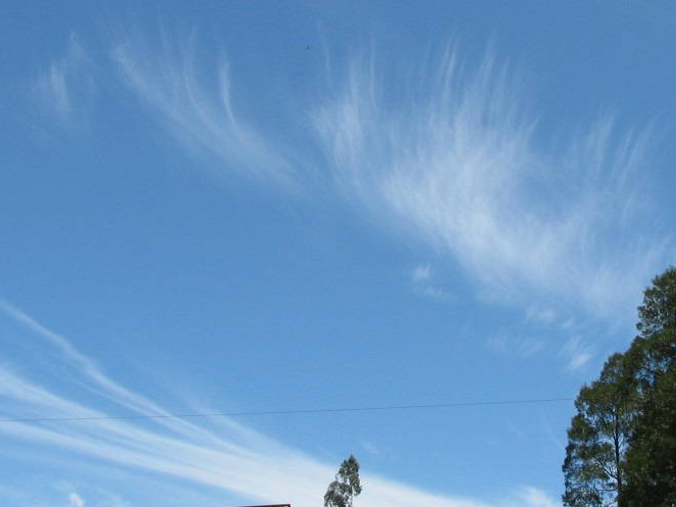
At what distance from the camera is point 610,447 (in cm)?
3608

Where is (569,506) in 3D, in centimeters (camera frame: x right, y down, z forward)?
(850, 929, 3652)

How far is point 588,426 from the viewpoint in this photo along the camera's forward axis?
3664 centimetres

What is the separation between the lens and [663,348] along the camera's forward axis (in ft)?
116

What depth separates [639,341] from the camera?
36088 millimetres

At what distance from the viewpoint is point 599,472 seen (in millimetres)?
36106

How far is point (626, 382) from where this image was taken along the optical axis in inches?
1417

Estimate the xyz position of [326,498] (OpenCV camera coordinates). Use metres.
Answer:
(-0.52, 12.57, 52.08)

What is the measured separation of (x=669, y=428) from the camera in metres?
33.8

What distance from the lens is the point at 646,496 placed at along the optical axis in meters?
33.7

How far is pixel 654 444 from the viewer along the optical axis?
33544mm

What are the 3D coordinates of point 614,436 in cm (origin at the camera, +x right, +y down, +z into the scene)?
(1005, 665, 3610)
